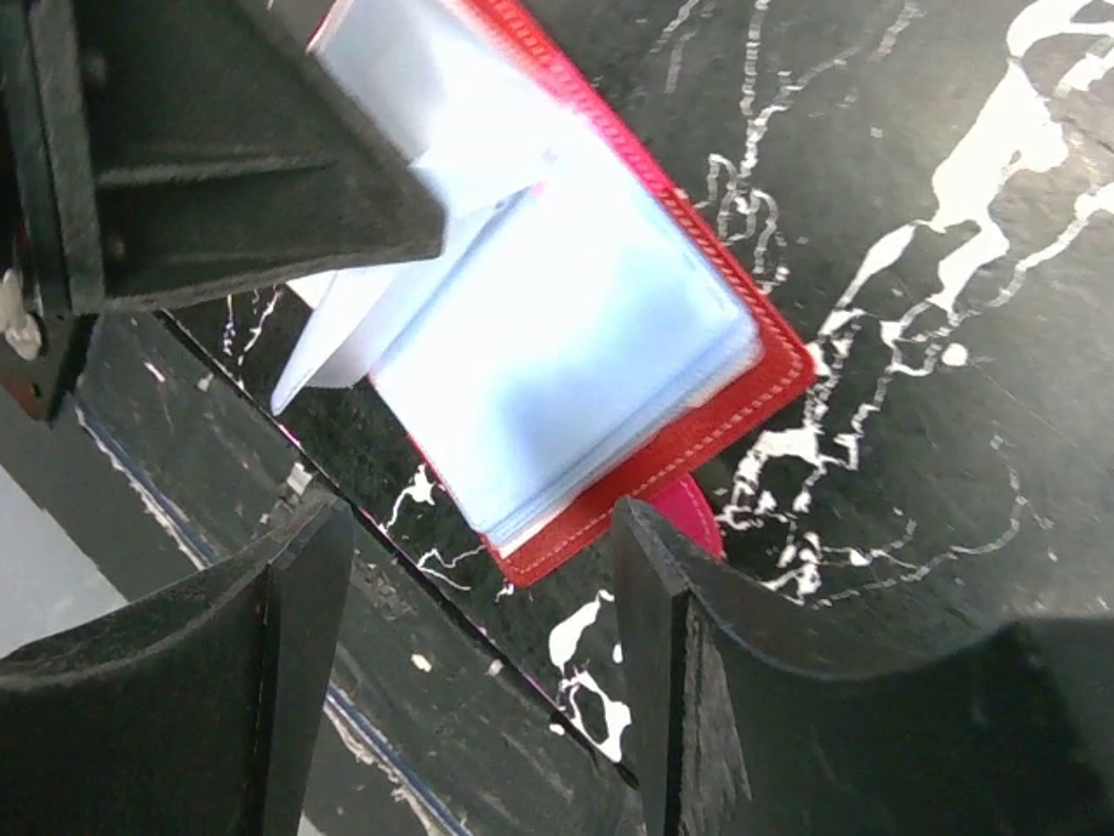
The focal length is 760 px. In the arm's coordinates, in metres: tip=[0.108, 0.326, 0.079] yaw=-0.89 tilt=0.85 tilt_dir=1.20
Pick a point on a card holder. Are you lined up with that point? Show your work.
Card holder: pixel (578, 352)
Where the gripper would land if lowered vertically: (583, 465)
Error right in the image ≈ -0.001 m
Error up in the image ≈ 0.029 m
Image right, in the arm's axes = (cos(yaw), sin(yaw)) = (cos(-0.89), sin(-0.89)) = (0.629, -0.777)
Image up, in the arm's axes = (-sin(yaw), cos(yaw)) = (0.777, 0.629)
Move = error right · image right + error up · image up = -0.001 · (0.629, -0.777) + 0.029 · (0.777, 0.629) = (0.022, 0.019) m
New position = tip + move = (0.108, 0.326) + (0.022, 0.019) = (0.130, 0.345) m
Length of the move = √(0.022² + 0.019²) = 0.029 m
Lined up (within 0.02 m)? 0.029 ≥ 0.02, so no
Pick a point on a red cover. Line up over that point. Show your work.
Red cover: pixel (773, 382)
Where the gripper would land if lowered vertically: (583, 465)
Error right in the image ≈ 0.046 m
Error up in the image ≈ 0.023 m
Image right, in the arm's axes = (cos(yaw), sin(yaw)) = (cos(-0.89), sin(-0.89)) = (0.629, -0.777)
Image up, in the arm's axes = (-sin(yaw), cos(yaw)) = (0.777, 0.629)
Move = error right · image right + error up · image up = 0.046 · (0.629, -0.777) + 0.023 · (0.777, 0.629) = (0.047, -0.021) m
New position = tip + move = (0.108, 0.326) + (0.047, -0.021) = (0.155, 0.305) m
Length of the move = √(0.047² + (-0.021)²) = 0.051 m
Already lined up (within 0.02 m)? 0.051 ≥ 0.02, so no
